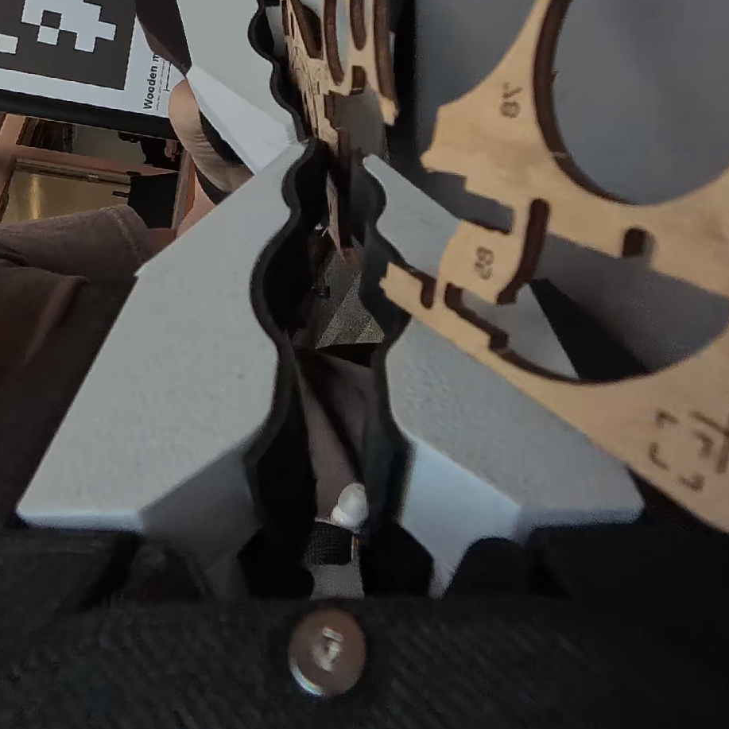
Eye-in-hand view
Q: Which is the closer of the two, the surface at (42, 36) or the surface at (223, 67)? Format: JSON
A: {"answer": "surface at (223, 67)"}
Q: hey which is further back, the surface at (633, 98) or the surface at (532, 549)
Format: JSON
A: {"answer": "surface at (633, 98)"}
Q: Report the depth value at the surface at (263, 509). I need it in inches. Format: JSON
A: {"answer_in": 3.1}
Q: the camera and the surface at (378, 277) less than 2 inches apart? Format: JSON
A: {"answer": false}
Q: Looking at this photo, what's the depth of the surface at (701, 38) in inches? Format: JSON
A: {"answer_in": 3.3}
Q: I need the actual distance from the surface at (223, 67) to the surface at (263, 509), not the on-screen one. I need it in inches. Format: JSON
A: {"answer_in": 5.2}
